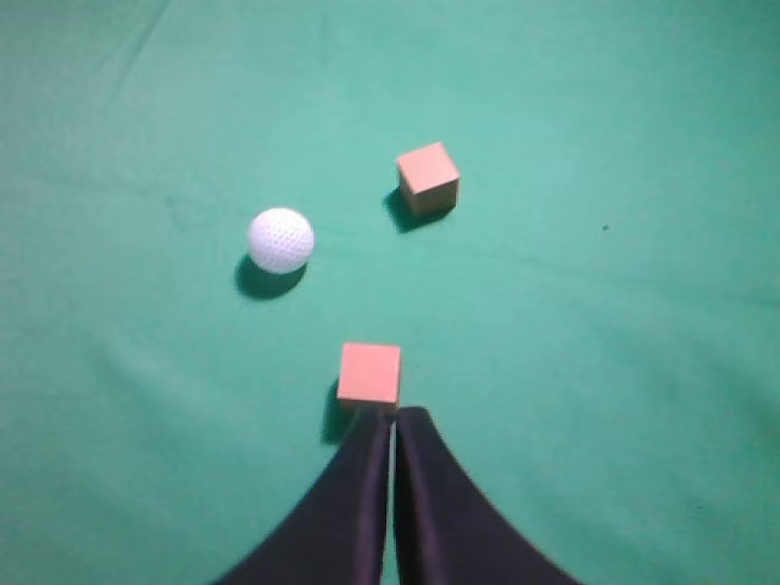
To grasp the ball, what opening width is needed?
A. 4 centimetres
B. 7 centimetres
A. 4 centimetres
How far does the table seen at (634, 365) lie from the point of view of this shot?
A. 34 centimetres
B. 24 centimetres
A. 34 centimetres
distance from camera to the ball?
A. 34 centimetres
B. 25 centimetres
A. 34 centimetres
